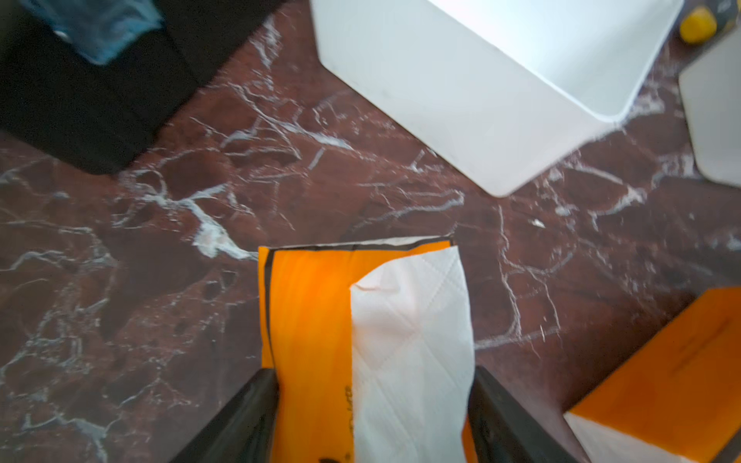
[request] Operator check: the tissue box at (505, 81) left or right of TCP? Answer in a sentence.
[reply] To line up with the tissue box at (505, 81), the gripper must shift right.
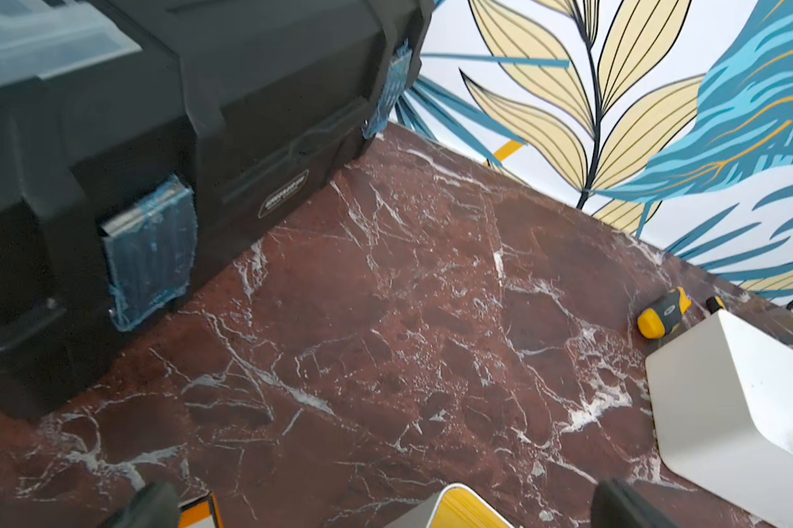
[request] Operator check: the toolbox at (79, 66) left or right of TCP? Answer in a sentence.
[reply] To line up with the toolbox at (79, 66), the gripper must shift left.
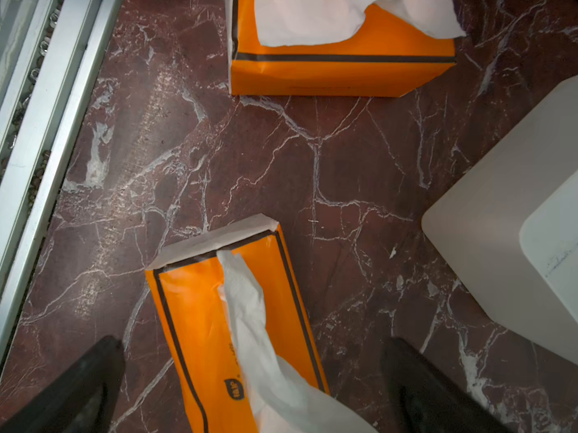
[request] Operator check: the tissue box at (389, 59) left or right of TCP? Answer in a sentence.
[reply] To line up with the tissue box at (389, 59), the gripper must shift right.
